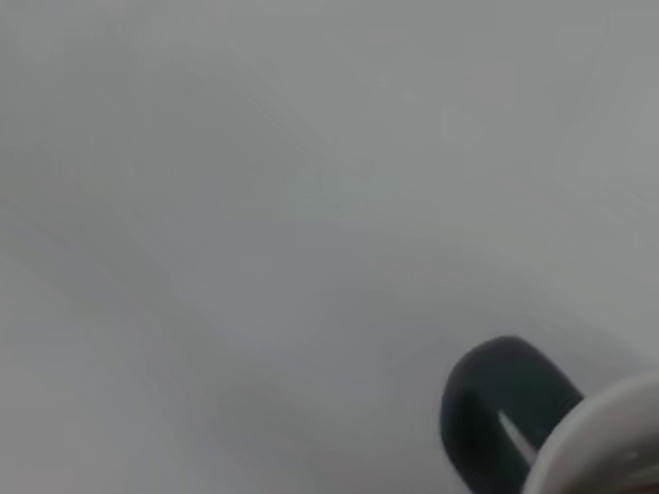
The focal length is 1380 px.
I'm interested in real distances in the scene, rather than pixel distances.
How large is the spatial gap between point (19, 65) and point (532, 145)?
6.51 inches

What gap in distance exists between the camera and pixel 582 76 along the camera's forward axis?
1.394 ft

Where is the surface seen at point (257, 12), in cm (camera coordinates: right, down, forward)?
(-2.4, -7.7, 45.2)

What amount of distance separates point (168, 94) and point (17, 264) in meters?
0.07

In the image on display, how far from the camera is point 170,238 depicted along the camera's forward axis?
15.62 inches

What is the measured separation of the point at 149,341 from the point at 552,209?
0.389ft

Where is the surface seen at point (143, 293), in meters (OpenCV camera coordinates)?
(-0.051, 0.013, 0.386)

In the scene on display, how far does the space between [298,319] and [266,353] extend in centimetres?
1.3

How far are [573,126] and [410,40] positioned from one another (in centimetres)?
6.3

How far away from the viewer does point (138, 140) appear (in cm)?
42.1

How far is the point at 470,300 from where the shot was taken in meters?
0.38

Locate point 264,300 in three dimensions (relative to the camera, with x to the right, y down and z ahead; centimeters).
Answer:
(-1.8, 1.5, 38.1)

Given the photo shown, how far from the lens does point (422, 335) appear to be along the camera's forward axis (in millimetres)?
371

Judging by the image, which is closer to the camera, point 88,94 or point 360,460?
point 360,460

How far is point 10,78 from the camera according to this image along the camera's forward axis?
44.1 centimetres

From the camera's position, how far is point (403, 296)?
379mm

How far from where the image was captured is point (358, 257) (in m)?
0.39

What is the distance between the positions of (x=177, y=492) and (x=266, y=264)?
0.07 metres

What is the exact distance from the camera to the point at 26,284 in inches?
15.38
